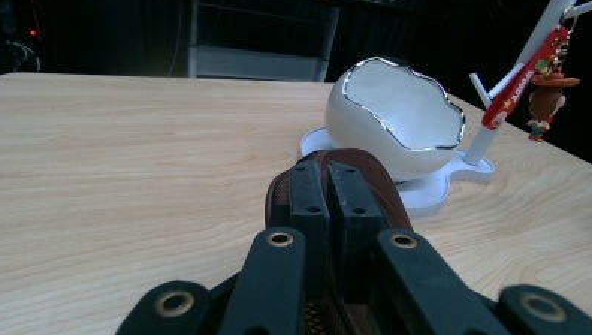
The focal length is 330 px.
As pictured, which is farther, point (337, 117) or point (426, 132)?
point (426, 132)

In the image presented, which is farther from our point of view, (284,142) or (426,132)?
(284,142)

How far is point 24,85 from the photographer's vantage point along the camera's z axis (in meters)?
0.382

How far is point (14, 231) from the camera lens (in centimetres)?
21.1

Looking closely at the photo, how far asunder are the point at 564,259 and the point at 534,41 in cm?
21.9

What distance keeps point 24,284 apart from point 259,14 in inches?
69.35

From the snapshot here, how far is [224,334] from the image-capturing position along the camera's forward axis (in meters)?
0.048

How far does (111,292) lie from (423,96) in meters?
0.335

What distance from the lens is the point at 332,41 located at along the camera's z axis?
189.7cm

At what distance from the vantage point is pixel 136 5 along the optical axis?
4.341 feet

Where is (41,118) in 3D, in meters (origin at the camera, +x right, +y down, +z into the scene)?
(-0.264, -0.050, 0.329)

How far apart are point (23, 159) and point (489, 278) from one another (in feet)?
1.327

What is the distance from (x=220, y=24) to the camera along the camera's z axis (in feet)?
5.494

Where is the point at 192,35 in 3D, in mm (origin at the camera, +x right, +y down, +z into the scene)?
(-511, -651, 1588)

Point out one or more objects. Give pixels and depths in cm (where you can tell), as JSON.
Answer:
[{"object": "bowl", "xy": [395, 115], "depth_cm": 36.9}, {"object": "pouch", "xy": [287, 187]}]

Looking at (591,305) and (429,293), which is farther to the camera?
(591,305)

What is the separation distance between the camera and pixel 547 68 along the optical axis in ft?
1.096

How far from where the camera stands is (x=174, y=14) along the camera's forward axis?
1.604m
